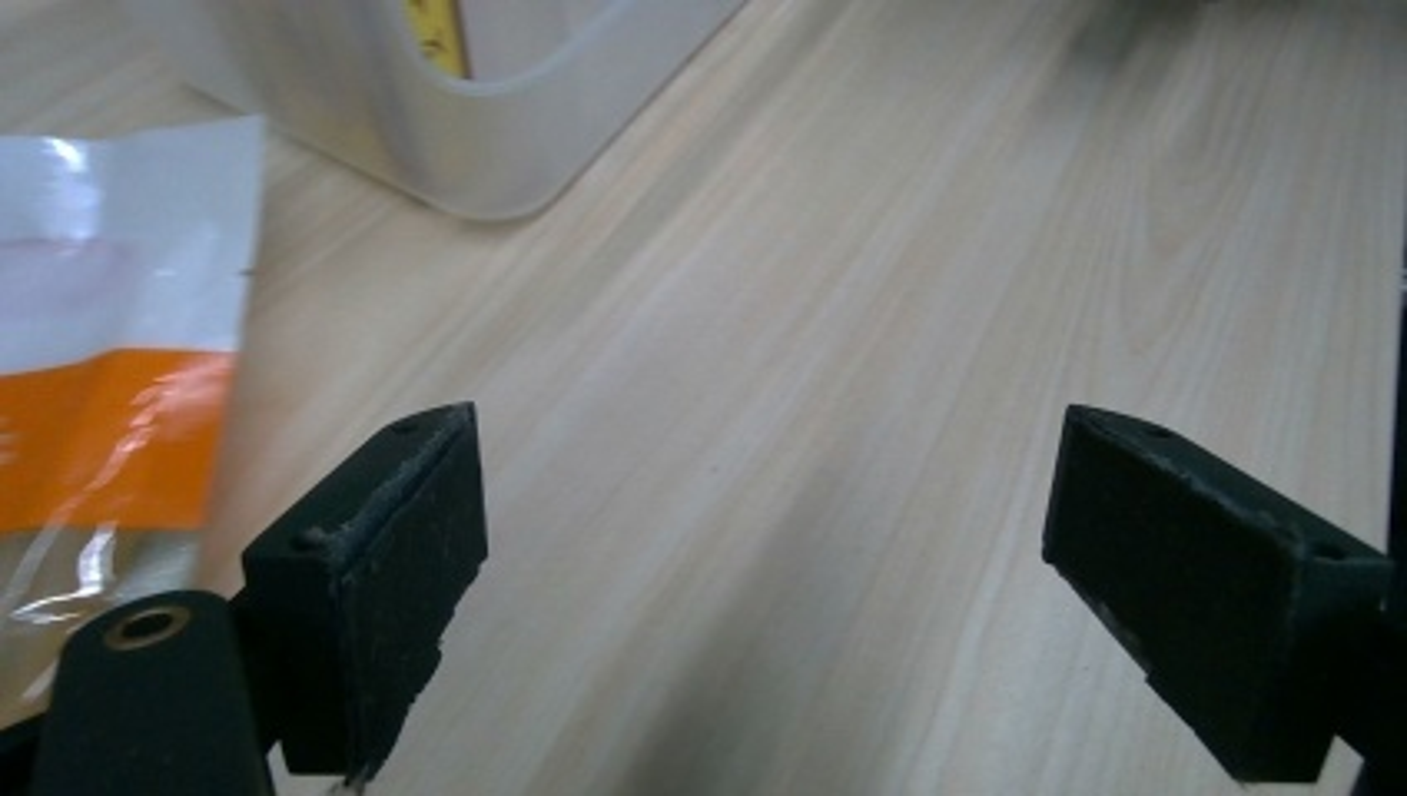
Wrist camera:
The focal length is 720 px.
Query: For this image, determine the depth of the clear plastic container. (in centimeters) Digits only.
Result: 16.2
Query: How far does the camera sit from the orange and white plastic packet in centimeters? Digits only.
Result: 15.4
